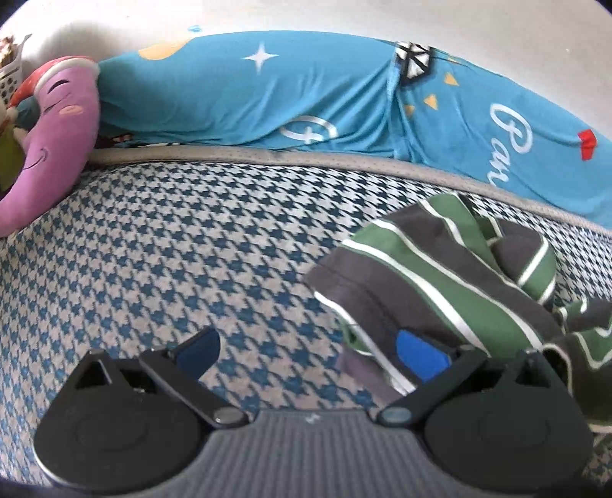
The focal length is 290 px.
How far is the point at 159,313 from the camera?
0.674 ft

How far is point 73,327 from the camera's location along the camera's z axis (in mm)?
186

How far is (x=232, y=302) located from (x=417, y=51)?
368 millimetres

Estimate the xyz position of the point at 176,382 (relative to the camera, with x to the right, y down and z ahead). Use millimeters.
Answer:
(-38, 33, 69)

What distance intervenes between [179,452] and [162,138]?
436 mm

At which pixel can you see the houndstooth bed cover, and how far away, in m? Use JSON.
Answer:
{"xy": [191, 245], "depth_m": 0.251}

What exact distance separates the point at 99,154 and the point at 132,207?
18.9 cm

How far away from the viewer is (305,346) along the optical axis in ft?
0.65

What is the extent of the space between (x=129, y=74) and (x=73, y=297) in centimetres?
35.0

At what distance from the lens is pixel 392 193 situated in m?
0.31

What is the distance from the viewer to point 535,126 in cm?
27.5

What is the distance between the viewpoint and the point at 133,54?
29.6 cm

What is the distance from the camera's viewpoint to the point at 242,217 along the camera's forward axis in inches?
10.81

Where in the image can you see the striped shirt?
(452, 275)

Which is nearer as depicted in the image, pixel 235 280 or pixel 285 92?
pixel 235 280

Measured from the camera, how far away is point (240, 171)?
1.072 ft

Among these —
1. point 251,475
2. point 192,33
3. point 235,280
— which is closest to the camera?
point 251,475

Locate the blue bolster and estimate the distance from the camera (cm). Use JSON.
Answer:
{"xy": [306, 89], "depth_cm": 31.0}

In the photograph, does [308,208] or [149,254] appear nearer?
[149,254]

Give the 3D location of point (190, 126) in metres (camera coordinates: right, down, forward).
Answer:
(-0.175, -0.198, 0.350)
